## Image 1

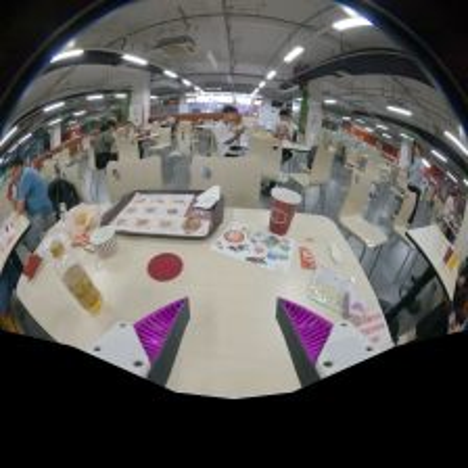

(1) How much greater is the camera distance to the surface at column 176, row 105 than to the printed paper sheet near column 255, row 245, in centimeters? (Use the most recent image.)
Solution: 537 cm.
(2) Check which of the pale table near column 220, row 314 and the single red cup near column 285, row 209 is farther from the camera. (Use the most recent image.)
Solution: The single red cup.
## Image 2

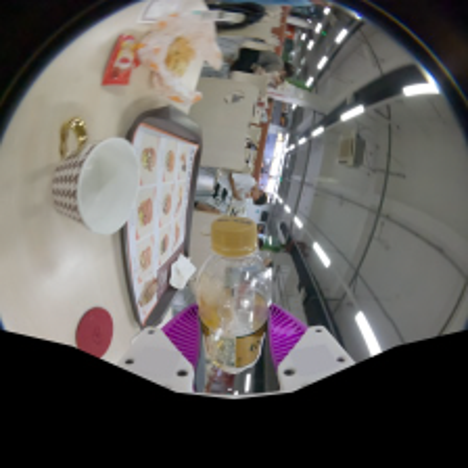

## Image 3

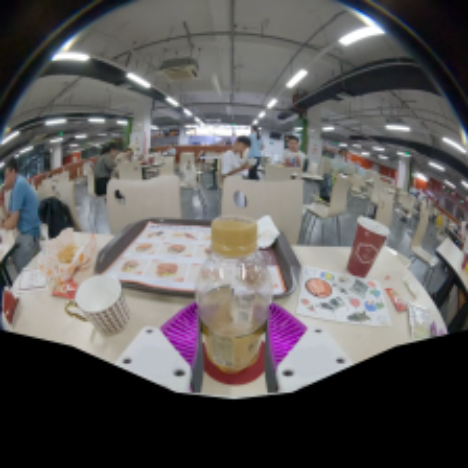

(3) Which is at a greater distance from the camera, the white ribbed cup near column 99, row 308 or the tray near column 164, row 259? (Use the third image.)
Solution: The tray.
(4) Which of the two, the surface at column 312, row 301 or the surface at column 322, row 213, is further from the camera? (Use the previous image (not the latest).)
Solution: The surface at column 322, row 213.
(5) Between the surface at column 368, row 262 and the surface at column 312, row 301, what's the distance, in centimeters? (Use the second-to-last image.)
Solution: 185 cm.
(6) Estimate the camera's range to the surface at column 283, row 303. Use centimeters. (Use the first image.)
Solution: 13 cm.
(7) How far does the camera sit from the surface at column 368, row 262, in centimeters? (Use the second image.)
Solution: 290 cm.
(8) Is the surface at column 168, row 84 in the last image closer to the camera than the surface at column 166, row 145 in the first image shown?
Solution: No.
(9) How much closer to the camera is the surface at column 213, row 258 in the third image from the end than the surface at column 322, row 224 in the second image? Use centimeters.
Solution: 465 cm.
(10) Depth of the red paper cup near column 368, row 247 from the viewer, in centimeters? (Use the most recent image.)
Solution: 31 cm.
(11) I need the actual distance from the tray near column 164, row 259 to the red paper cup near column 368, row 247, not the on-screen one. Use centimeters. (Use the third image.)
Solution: 44 cm.
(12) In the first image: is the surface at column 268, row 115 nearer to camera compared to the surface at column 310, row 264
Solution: No.
